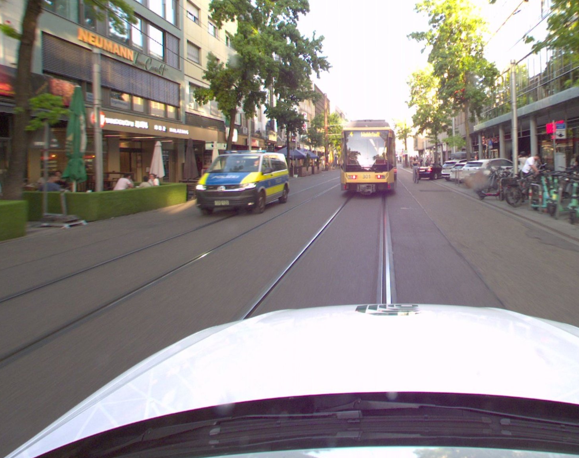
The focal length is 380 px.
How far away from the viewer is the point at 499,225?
836 centimetres

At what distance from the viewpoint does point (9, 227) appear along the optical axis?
10.6 meters

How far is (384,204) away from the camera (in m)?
13.5

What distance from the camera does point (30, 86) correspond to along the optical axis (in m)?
11.6

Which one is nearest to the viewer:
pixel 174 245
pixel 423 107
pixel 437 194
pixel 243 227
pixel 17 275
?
pixel 17 275

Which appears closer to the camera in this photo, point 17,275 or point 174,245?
point 17,275

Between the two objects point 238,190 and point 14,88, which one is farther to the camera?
point 14,88

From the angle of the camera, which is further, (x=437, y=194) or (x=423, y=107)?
(x=423, y=107)

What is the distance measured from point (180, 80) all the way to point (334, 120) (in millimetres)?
45445

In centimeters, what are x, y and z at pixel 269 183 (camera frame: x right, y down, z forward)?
(-56, -153, 1326)

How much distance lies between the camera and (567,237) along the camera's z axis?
6.97 metres

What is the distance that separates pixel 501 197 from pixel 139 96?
801 inches

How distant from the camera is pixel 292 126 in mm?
41598

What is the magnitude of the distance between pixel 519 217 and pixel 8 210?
488 inches

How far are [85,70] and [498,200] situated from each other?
1950cm

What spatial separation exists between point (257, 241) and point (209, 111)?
26490 mm

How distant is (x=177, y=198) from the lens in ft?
57.2

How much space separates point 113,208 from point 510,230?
1183 cm

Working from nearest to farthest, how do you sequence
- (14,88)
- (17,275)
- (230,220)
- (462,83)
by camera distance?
(17,275), (230,220), (14,88), (462,83)

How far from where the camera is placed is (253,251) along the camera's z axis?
732cm

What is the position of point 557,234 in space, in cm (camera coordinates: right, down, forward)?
(569, 21, 729)

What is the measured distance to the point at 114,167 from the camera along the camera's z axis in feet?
73.3

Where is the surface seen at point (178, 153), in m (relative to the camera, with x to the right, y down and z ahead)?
(-7.22, -5.18, 28.02)
